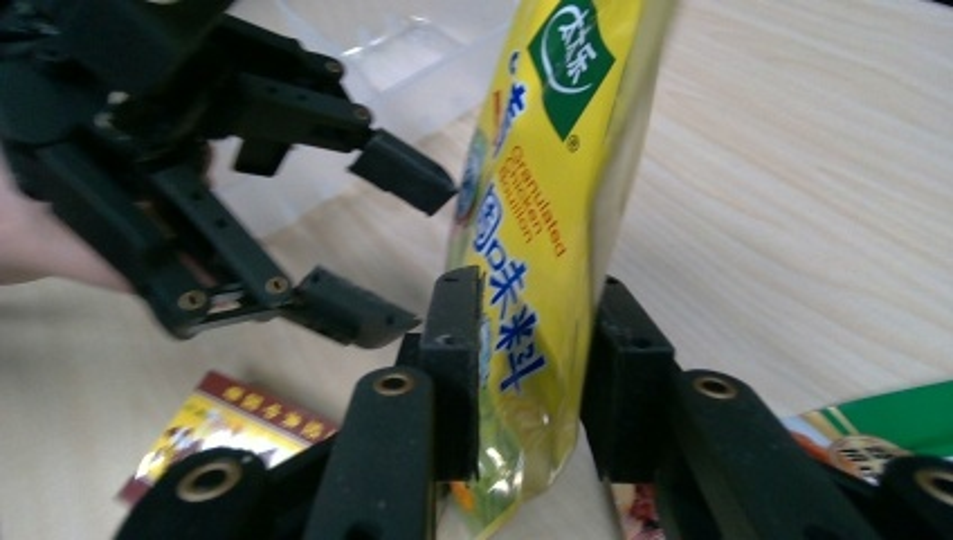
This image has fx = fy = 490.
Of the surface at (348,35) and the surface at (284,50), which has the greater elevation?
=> The surface at (284,50)
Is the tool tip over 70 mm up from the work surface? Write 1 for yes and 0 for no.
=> 1
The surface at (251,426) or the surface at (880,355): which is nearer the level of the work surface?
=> The surface at (880,355)
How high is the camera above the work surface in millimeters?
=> 210 mm
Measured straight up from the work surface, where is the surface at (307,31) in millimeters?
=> 38 mm
